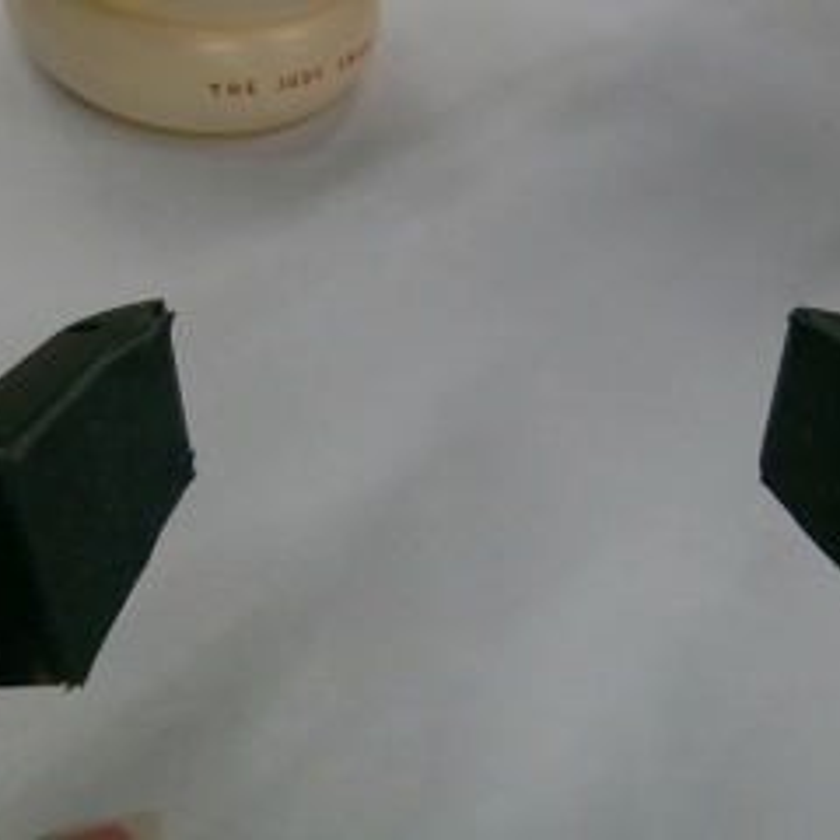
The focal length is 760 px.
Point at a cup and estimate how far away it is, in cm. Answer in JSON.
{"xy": [190, 61], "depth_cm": 18.7}
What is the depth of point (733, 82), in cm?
28.3
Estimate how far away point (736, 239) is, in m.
0.235
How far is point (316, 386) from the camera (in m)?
0.173
